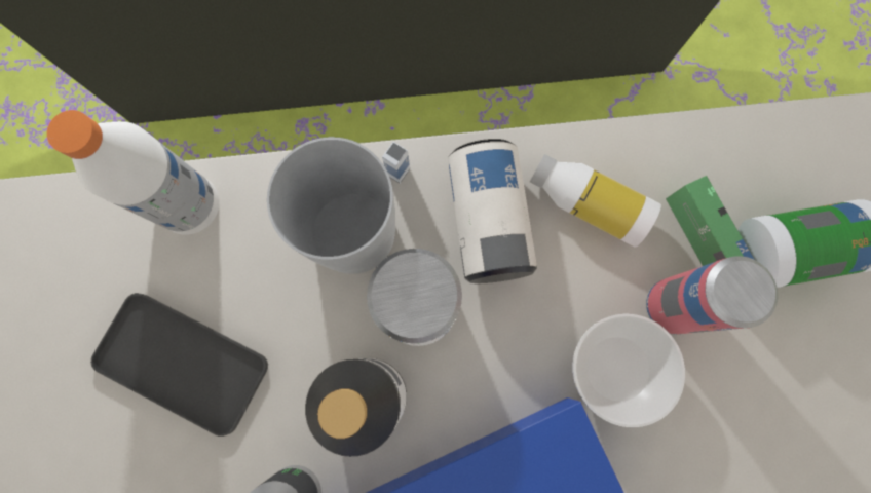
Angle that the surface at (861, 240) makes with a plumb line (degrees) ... 78
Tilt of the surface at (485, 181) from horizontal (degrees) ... 9
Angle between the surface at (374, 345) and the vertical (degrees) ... 90
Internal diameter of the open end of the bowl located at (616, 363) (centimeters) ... 9.2
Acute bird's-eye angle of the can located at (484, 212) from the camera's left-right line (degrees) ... 83
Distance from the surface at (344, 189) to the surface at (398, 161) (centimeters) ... 6.8
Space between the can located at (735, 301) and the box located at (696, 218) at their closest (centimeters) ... 1.8
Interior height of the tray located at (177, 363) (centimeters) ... 0.8
